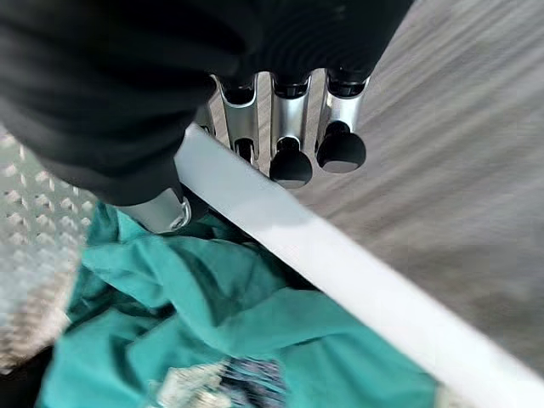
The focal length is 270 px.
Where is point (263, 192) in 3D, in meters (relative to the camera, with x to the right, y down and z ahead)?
(0.002, -0.011, 0.120)

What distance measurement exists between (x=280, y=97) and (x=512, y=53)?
563mm

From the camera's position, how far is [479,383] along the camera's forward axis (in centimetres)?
11.3

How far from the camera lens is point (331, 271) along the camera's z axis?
12.1 cm

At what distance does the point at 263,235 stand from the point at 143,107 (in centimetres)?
7.7

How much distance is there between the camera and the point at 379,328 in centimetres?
12.1

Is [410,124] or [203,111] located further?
[410,124]

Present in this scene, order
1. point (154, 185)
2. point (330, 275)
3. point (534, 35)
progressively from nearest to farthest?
point (154, 185)
point (330, 275)
point (534, 35)

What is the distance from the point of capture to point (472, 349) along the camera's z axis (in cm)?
11.4

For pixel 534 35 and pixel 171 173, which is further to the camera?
pixel 534 35

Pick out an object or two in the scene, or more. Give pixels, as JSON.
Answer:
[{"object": "teal cloth", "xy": [220, 340]}]

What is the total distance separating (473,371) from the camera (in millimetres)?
114

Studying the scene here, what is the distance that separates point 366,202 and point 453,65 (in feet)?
0.95

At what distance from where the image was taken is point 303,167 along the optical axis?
13.7cm

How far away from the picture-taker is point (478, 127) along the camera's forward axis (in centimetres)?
48.0

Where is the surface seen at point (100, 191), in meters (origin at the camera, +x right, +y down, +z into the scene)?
(-0.047, -0.008, 0.080)

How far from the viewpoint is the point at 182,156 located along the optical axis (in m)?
0.12

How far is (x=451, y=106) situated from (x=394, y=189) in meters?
0.17
